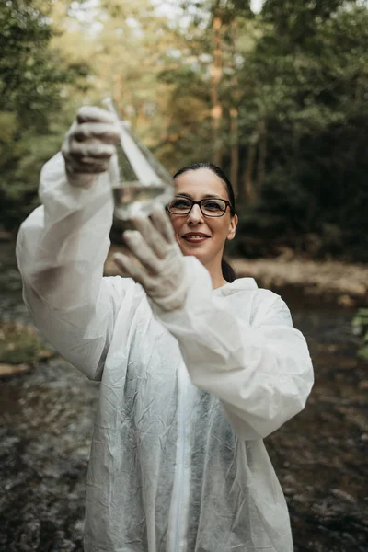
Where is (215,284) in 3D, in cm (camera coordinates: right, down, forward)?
(13, 3, 186)

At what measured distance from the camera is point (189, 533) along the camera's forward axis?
1.50m

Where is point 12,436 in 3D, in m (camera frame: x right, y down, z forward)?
(-1.75, 1.64, 4.82)

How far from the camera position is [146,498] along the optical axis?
1497 millimetres

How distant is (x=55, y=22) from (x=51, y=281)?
6829 millimetres

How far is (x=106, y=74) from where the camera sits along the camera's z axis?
2142cm

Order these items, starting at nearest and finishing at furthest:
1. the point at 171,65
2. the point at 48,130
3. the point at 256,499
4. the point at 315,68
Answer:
the point at 256,499 < the point at 315,68 < the point at 171,65 < the point at 48,130

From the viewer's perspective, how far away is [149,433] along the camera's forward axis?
5.02ft

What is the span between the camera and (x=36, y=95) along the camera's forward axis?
5.70 m

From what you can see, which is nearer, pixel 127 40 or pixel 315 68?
pixel 315 68

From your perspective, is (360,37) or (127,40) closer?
(360,37)

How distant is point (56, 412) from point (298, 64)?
32.1 feet

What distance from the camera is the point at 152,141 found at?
2144cm

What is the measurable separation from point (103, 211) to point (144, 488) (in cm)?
90

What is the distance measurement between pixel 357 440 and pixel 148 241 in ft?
15.5

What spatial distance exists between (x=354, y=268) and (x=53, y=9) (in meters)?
13.4

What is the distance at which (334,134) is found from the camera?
59.1ft

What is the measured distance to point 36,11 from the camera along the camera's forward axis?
504 centimetres

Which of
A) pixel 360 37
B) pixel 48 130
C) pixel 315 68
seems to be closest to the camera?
pixel 360 37

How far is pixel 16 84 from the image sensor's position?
518 cm

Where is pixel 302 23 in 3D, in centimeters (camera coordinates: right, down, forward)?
(139, -297, 555)

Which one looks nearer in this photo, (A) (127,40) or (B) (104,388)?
(B) (104,388)

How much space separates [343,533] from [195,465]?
105 inches
